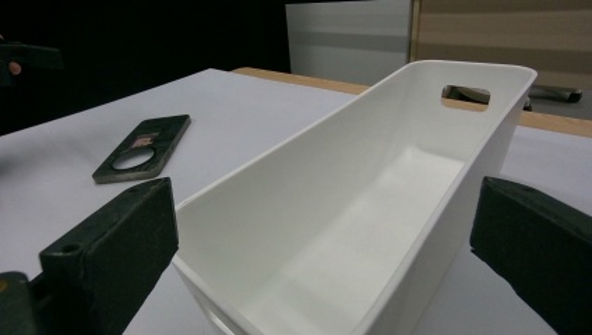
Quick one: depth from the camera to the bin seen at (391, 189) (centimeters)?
28.0 cm

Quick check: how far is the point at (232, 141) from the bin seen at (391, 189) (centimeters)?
21.8 cm

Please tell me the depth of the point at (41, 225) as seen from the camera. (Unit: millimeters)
296 mm

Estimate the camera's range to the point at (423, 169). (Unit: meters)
0.299 m

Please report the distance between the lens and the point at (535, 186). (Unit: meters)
0.261 m

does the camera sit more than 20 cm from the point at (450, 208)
no

